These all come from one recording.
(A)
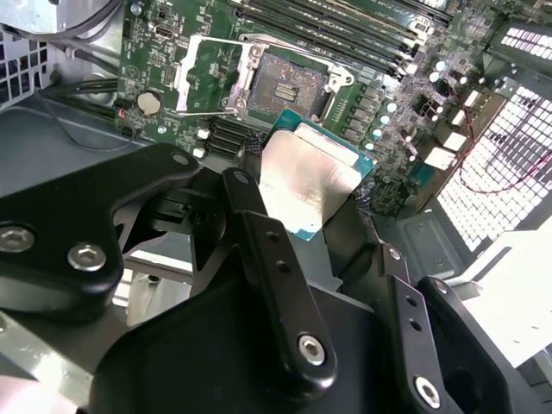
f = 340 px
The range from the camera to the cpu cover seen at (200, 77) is 29.7 cm.
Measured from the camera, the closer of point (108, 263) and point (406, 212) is point (108, 263).
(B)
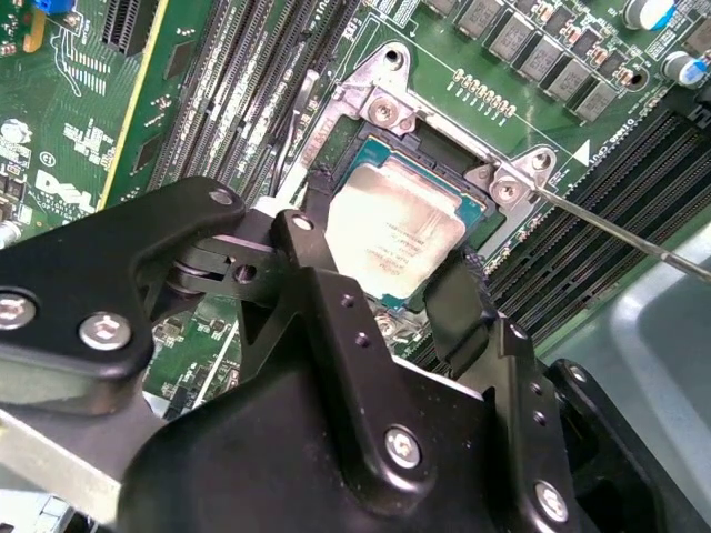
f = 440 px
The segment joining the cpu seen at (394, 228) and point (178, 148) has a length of 7.4 cm.
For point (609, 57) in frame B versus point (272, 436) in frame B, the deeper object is point (609, 57) in frame B.
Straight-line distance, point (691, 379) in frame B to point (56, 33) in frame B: 21.5 cm.
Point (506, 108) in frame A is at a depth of 26.6 cm.
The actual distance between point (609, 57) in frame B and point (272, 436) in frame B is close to 12.9 cm.
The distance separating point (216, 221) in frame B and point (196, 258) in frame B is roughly 1.0 cm.
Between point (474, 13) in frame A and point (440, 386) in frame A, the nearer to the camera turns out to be point (440, 386) in frame A.
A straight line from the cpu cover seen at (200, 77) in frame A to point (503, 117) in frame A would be 25.0 cm long.
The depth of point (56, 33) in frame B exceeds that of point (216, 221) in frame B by 3.0 cm.
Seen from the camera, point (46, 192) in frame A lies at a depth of 6.9 cm.
